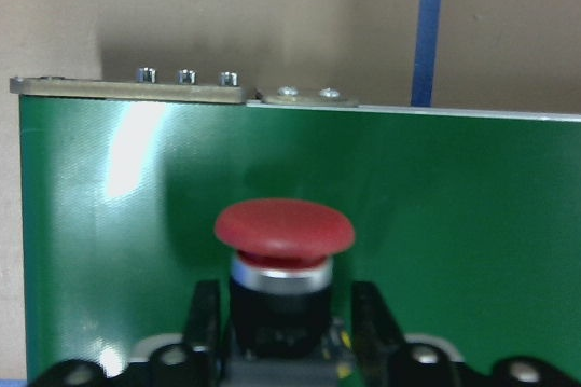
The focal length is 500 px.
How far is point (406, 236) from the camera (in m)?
0.178
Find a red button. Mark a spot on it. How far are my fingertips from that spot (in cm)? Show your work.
Where the fingertips would meet: at (292, 309), depth ≈ 16.0 cm
Red button: at (284, 242), depth ≈ 13.8 cm
Forward = object depth − fingertip depth = 13.8 − 16.0 = -2.2 cm
Right of the fingertips ≈ -0.4 cm
Down from the fingertips ≈ -2.7 cm
Distance = √(forward² + right² + down²) = √((-2.2)² + (-0.4)² + (-2.7)²) = 3.5 cm
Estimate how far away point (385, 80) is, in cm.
24.1
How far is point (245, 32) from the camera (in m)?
0.237
